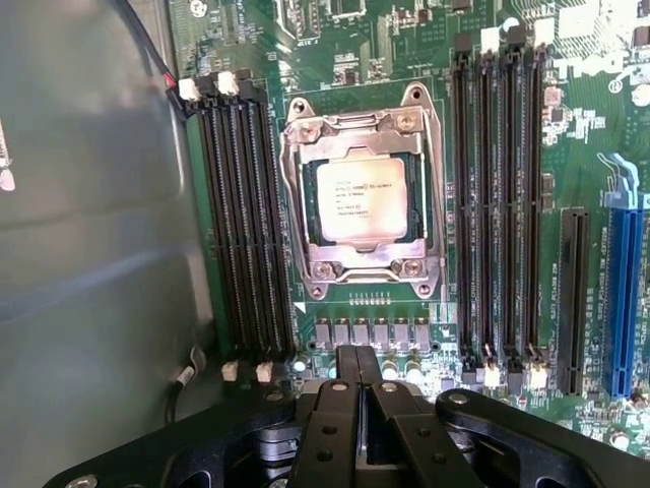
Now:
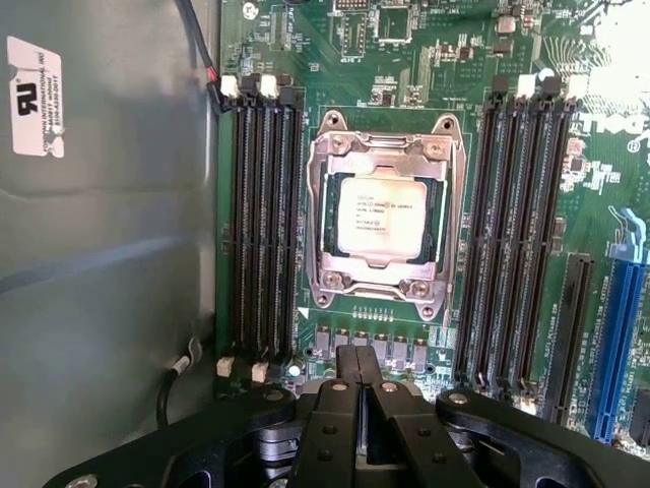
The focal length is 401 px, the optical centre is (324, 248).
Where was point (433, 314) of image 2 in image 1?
[430, 291]
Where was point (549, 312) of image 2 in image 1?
[550, 273]
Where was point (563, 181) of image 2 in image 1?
[545, 134]
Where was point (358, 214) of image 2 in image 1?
[337, 200]
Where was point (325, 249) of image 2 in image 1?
[311, 241]
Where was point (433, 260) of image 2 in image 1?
[421, 236]
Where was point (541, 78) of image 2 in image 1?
[506, 29]
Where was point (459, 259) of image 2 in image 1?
[449, 231]
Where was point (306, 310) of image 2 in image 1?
[302, 304]
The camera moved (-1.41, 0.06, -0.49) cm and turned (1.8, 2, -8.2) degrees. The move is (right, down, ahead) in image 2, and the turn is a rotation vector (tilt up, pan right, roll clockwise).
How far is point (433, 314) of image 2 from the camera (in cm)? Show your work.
Match in image 1: (430, 291)
Lens distortion: small
Corrected for the turn = (430, 291) rotated by (-1.8, -2, 8.2) degrees = (408, 317)
Parallax in x = 408 - 433 = -25 px
Pixels from centre = 408 - 324 = 84 px
Depth = (focal length · move right - pixels from centre · move ahead) / parallax = (401 · (-1.41) - 84 · (-0.49)) / (-25) = (-565.41 - (-41.16)) / (-25) = -524.25 / (-25) = 21.0 cm
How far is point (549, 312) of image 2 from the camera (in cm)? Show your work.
Match in image 1: (550, 273)
Lens distortion: small
Corrected for the turn = (550, 273) rotated by (-1.8, -2, 8.2) degrees = (526, 316)
Parallax in x = 526 - 549 = -23 px
Pixels from centre = 526 - 324 = 202 px
Depth = (focal length · move right - pixels from centre · move ahead) / parallax = (401 · (-1.41) - 202 · (-0.49)) / (-23) = (-565.41 - (-98.98)) / (-23) = -466.43 / (-23) = 20.3 cm
